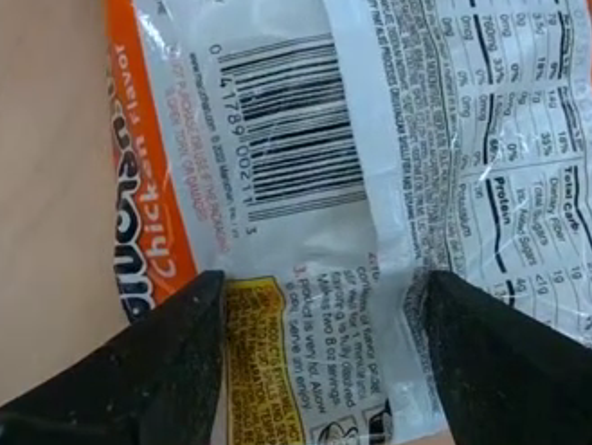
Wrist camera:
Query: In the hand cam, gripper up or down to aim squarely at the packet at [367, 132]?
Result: Up.
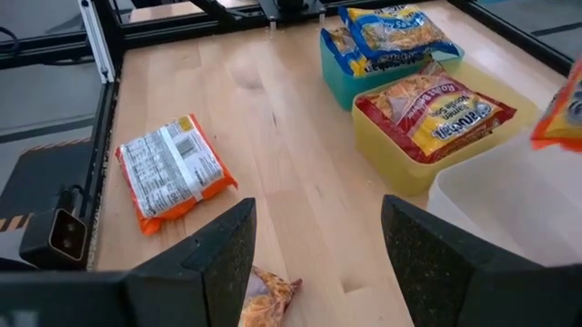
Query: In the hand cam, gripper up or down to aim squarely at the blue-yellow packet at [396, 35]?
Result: Up.
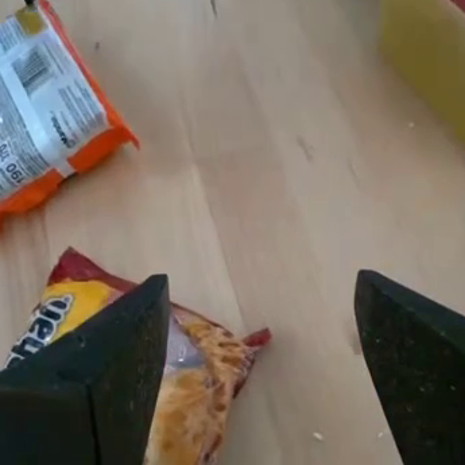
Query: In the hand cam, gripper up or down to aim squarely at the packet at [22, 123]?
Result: Up.
